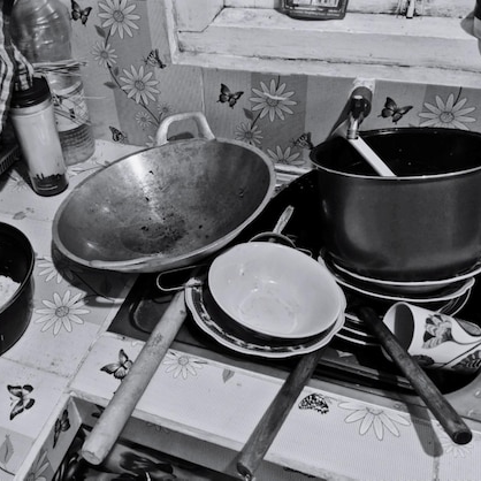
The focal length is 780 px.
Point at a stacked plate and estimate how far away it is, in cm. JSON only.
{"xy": [267, 302], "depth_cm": 100.2}
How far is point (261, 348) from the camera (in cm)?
92.0
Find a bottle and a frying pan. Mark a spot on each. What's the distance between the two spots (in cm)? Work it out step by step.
Bottle: pixel (39, 137), depth ≈ 117.7 cm
Frying pan: pixel (160, 230), depth ≈ 112.2 cm
Gap across the image ≈ 23.1 cm
Depth gap = 117.7 - 112.2 = 5.5 cm
Distance = √(gap across the image² + depth gap²) = √(23.1² + 5.5²) = 23.7 cm
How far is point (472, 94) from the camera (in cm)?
103.6
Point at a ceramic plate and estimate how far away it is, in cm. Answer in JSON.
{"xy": [419, 283], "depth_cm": 93.4}
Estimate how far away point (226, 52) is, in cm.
119.3
